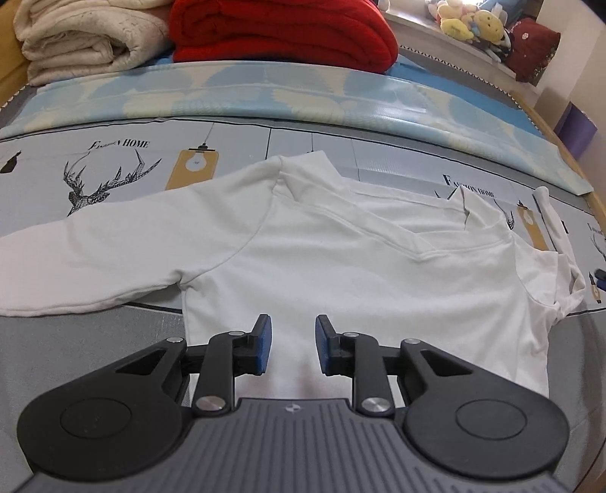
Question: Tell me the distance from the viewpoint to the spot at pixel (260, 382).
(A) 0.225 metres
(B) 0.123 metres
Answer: (A)

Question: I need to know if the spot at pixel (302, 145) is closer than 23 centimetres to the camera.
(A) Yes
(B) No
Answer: (B)

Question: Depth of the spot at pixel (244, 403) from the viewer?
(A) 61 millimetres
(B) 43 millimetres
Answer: (A)

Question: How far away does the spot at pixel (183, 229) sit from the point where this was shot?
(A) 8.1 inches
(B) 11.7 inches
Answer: (B)

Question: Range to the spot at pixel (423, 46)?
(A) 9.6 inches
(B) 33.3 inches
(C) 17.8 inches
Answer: (B)

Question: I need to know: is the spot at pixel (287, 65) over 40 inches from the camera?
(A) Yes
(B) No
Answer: (B)

